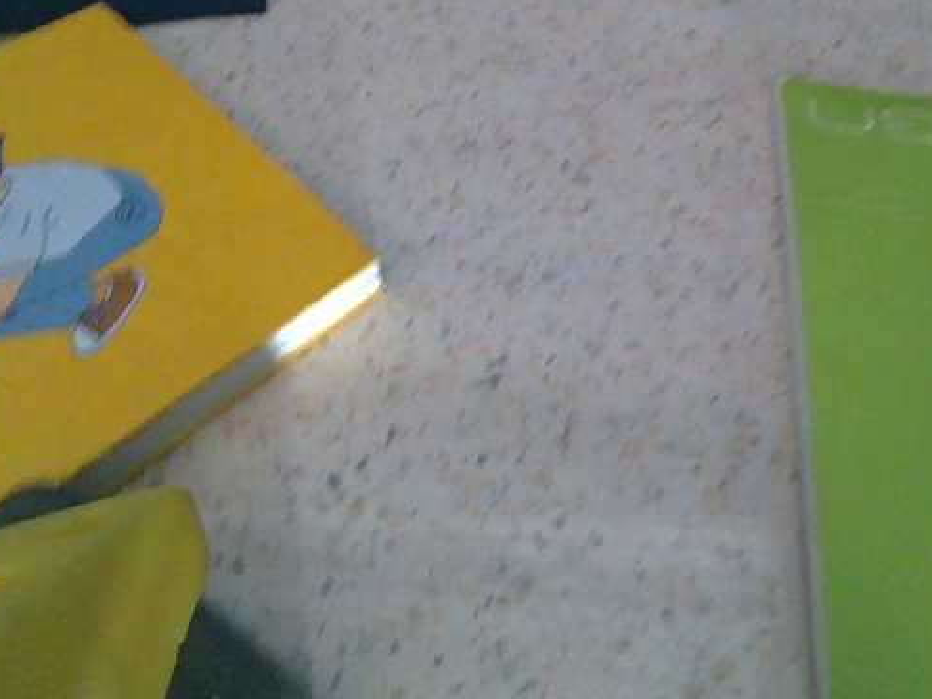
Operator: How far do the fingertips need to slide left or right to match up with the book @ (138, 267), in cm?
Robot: left: 10.2
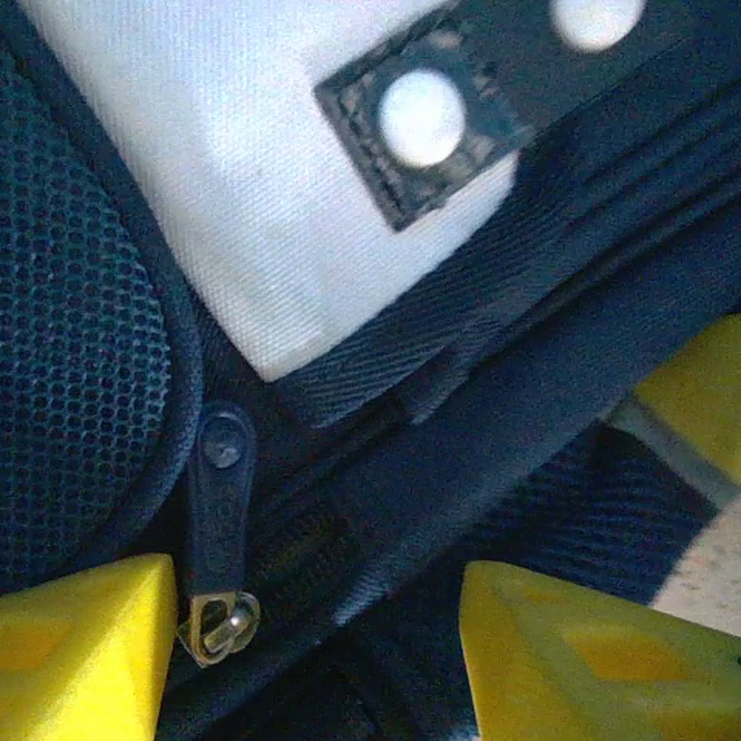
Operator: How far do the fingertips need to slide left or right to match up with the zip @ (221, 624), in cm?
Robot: left: 1.5
